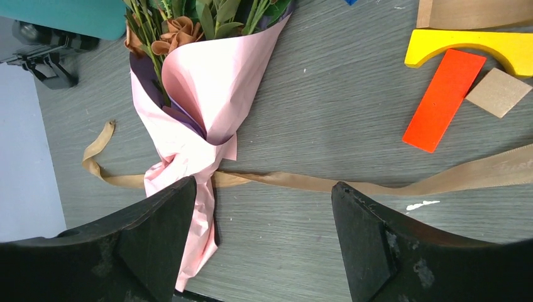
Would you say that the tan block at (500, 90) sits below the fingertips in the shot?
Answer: no
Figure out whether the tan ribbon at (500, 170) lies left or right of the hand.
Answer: right
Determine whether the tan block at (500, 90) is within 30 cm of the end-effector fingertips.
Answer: yes
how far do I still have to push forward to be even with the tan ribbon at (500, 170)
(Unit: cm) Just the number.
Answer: 2.9
